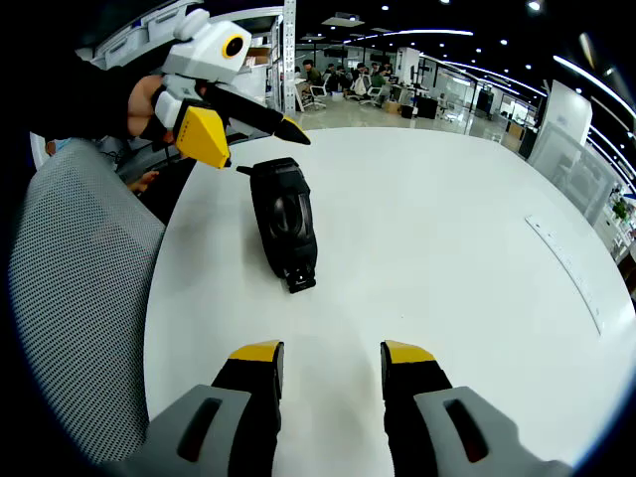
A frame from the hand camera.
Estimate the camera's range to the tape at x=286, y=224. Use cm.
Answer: 16.4 cm
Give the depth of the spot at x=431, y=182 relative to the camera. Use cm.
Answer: 31.3 cm
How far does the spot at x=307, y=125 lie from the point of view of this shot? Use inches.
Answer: 105.1 in
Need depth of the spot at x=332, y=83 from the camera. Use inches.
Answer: 151.4 in
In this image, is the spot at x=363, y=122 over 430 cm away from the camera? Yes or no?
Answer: no
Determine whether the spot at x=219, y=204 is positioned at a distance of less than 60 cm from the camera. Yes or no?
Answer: yes
